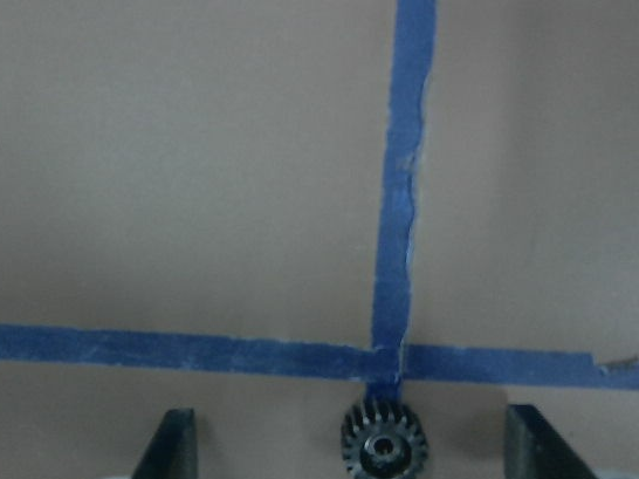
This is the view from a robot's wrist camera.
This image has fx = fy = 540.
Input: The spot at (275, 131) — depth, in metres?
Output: 0.136 meters
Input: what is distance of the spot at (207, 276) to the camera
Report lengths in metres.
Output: 0.142 meters
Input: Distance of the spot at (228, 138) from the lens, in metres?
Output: 0.136 meters
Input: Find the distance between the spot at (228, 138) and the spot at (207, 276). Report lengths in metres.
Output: 0.036 meters
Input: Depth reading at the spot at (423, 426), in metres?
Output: 0.151 meters
